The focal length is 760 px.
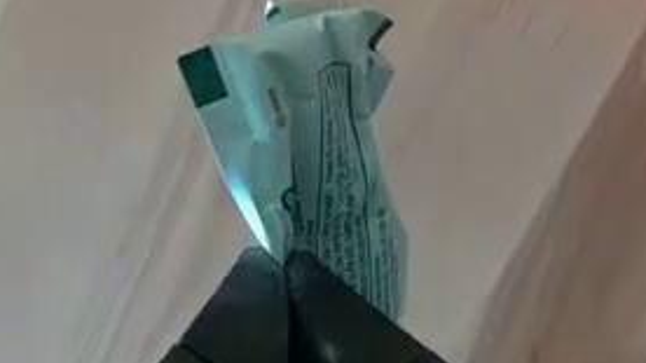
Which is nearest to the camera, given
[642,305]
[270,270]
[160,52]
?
[270,270]

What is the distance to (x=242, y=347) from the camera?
0.246 ft

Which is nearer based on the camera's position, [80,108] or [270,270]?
[270,270]

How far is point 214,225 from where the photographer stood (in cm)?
18.5

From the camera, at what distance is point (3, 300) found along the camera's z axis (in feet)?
0.610

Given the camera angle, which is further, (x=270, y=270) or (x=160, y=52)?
(x=160, y=52)

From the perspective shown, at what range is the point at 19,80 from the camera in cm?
17.4

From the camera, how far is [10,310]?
0.187 meters

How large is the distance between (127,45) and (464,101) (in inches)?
3.15

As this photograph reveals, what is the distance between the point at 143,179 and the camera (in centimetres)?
18.2

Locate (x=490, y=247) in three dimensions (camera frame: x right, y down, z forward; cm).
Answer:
(3.9, 1.6, 19.1)

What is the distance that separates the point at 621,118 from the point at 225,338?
137 millimetres

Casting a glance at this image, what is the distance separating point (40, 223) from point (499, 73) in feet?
0.381

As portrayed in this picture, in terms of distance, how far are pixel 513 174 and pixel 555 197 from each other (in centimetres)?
1.2

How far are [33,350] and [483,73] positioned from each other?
131mm

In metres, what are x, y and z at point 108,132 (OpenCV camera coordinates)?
(-0.052, -0.012, 0.179)

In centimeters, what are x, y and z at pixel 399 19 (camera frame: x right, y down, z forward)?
(1.7, -3.7, 17.7)

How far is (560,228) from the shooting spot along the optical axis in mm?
191

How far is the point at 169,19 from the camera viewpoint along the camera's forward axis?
0.174 meters

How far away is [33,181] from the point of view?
18.0cm

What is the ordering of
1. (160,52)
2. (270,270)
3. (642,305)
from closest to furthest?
(270,270), (160,52), (642,305)

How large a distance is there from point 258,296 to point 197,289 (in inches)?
4.04

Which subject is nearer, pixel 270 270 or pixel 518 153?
pixel 270 270
